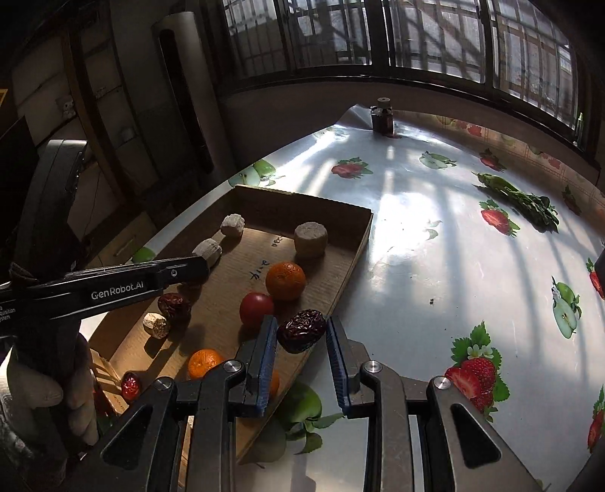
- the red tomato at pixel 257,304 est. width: 2.9 cm
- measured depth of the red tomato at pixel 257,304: 18.6 cm
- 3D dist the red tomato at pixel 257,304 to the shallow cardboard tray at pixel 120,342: 18.7 cm
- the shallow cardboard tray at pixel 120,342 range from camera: 20.2 cm
